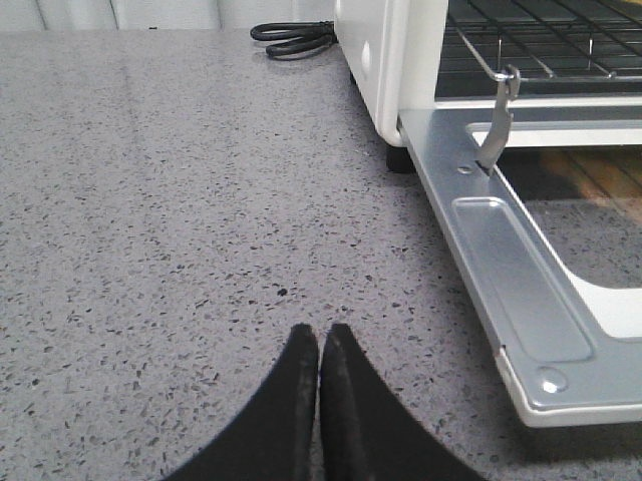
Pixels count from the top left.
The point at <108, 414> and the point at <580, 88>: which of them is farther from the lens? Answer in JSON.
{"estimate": "point at <580, 88>"}
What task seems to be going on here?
Using a toaster oven
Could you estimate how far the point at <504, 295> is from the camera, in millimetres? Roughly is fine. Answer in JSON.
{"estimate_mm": 144}
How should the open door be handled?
Gently, without pressing down on it
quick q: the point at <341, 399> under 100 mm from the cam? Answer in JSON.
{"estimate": true}
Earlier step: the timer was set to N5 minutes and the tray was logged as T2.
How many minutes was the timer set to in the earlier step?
N5 minutes
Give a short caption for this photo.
Open toaster oven on a speckled counter
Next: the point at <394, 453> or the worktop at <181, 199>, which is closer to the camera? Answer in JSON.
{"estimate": "point at <394, 453>"}
